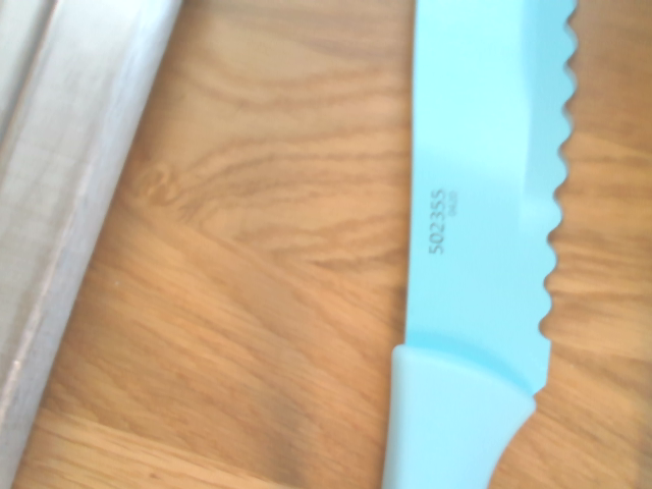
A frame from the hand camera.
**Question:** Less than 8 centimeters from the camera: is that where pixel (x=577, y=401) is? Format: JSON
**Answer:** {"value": false}

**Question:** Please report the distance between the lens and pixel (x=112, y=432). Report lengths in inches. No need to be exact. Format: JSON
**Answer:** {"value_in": 7}

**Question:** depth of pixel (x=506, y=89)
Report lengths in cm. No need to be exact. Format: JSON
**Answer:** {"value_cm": 16}

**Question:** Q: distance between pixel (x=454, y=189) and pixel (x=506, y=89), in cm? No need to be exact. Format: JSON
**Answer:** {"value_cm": 3}

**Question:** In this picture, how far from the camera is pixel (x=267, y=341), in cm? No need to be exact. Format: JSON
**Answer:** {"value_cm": 16}

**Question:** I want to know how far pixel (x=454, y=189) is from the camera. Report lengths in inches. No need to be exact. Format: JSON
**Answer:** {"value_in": 6}

